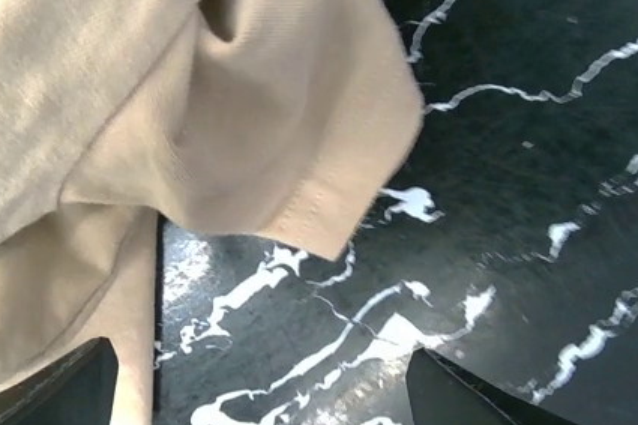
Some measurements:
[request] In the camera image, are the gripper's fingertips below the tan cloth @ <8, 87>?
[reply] Yes.
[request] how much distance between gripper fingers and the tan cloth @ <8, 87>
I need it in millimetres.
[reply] 83 millimetres from the fingertips.
